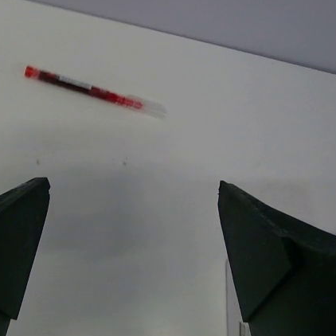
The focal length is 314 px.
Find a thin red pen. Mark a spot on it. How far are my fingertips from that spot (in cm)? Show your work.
Where the fingertips would meet: pixel (131, 188), depth: about 14.9 cm
Thin red pen: pixel (92, 91), depth: about 29.2 cm
Forward = object depth - fingertip depth = 29.2 - 14.9 = 14.3 cm
Right of the fingertips: about -4.2 cm
Down from the fingertips: about -7.5 cm
Straight-line distance = sqrt(forward^2 + right^2 + down^2) = sqrt(14.3^2 + (-4.2)^2 + (-7.5)^2) = 16.7 cm
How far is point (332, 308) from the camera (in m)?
0.060
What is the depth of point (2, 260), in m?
0.104
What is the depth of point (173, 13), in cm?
30.6
